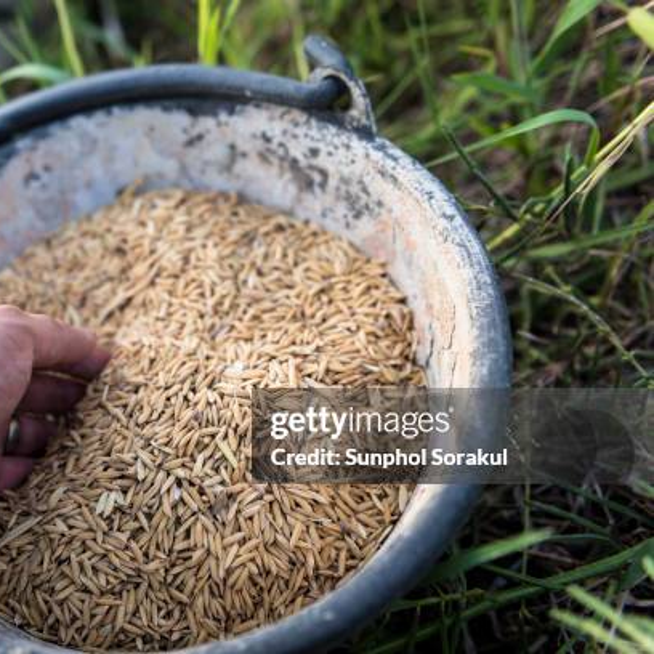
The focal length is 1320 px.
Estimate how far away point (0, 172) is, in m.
0.646
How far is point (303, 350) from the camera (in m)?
0.579
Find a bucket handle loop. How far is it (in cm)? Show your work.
Location: (342, 74)
Edge pixels: (310, 36), (375, 133)
Size in the image = sqrt((375 - 310)^2 + (133 - 36)^2) = 117 px
True size ≈ 5.2 cm
Depth = focal length * true size / size in the image = 1320 * 5.2 / 117 = 58.7 cm
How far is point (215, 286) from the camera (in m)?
0.619
